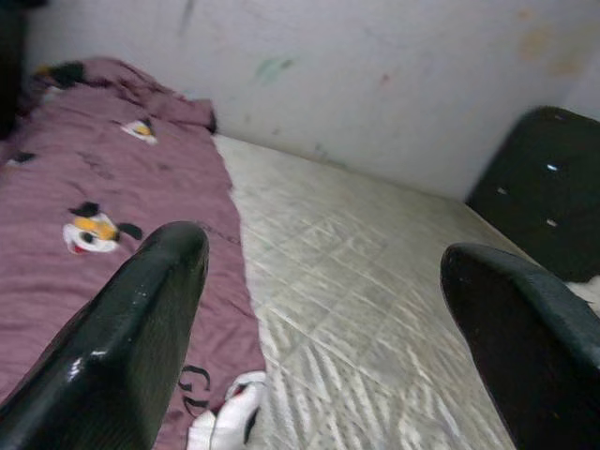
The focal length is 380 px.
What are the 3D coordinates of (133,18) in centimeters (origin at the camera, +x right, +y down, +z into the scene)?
(-51.1, -62.2, 114.4)

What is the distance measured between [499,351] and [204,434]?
1.263ft

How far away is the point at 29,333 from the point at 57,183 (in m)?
0.366

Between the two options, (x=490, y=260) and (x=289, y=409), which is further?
(x=289, y=409)

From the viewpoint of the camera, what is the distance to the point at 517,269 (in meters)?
0.077

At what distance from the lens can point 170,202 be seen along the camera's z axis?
81.3 cm

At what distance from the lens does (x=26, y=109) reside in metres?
1.100

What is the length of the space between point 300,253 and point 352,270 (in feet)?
0.436

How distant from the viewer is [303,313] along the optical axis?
713 mm

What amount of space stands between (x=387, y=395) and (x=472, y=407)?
0.175 meters

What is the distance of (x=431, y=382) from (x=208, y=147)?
2.766 feet

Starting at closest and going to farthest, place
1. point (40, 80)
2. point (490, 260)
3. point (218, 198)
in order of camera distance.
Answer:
1. point (490, 260)
2. point (218, 198)
3. point (40, 80)

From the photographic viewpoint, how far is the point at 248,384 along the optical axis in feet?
1.489

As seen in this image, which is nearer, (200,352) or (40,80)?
(200,352)

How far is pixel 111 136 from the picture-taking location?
92.5 centimetres

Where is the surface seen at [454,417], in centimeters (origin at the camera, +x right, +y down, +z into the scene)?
(25.2, 32.2, 63.1)

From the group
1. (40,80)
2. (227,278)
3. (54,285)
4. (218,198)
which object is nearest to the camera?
(54,285)

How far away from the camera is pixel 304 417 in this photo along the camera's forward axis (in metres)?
0.526

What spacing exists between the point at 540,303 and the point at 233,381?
454 mm

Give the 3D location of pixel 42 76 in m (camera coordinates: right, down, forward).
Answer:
(-0.745, -0.424, 1.087)

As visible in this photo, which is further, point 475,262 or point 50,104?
point 50,104

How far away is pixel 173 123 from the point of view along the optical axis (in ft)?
3.849

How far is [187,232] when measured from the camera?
0.304 feet
